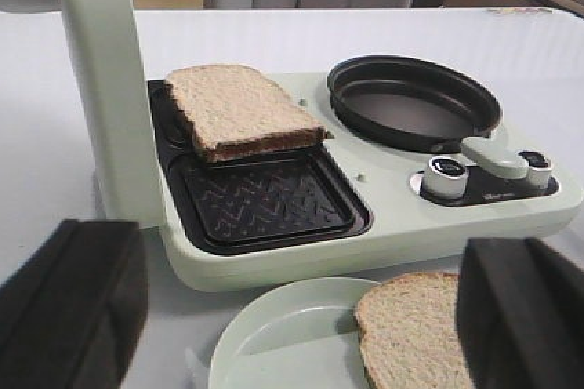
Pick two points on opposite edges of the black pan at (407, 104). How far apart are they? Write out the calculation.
Actual span ≈ 15.8 cm
Edge pixels: (327, 83), (496, 125)
Apparent span = √((496 - 327)² + (125 - 83)²) = 174 px
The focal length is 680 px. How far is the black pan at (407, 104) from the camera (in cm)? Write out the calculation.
Depth = focal length × actual span / apparent span = 680 × 15.8 / 174 = 61.7 cm
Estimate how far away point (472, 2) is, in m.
1.962
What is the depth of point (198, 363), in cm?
42.8
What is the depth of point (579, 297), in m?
0.088
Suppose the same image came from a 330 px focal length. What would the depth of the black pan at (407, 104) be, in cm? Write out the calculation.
Depth = focal length × actual span / apparent span = 330 × 15.8 / 174 = 30.0 cm
